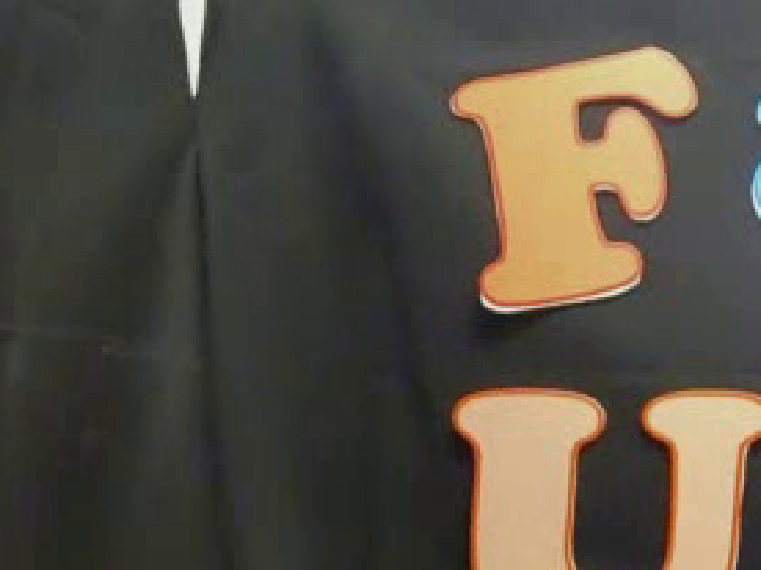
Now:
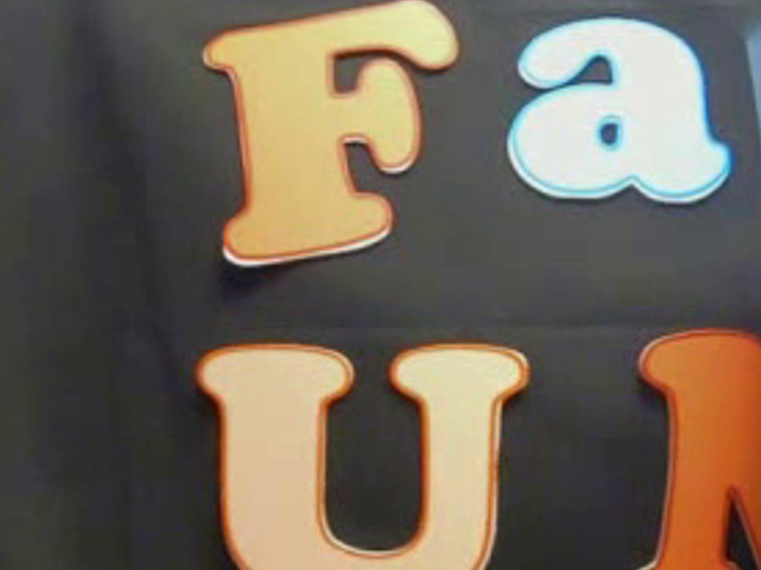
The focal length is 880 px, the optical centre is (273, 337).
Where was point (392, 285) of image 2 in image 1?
[643, 331]
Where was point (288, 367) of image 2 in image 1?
[541, 411]
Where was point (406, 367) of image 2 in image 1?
[657, 412]
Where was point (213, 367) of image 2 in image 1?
[469, 411]
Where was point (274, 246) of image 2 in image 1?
[530, 293]
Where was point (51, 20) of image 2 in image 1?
[291, 66]
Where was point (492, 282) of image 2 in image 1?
[738, 328]
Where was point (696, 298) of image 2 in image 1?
out of view
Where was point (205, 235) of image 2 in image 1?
[462, 282]
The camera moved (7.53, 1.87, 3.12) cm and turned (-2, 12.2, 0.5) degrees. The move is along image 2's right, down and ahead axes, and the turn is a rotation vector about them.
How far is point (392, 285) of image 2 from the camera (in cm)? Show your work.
Same point in image 1: (643, 331)
Lens distortion: too large to triangulate
Depth ≈ 90.5 cm
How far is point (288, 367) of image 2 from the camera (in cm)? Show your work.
Same point in image 1: (541, 411)
Lens distortion: too large to triangulate
Depth ≈ 92.5 cm
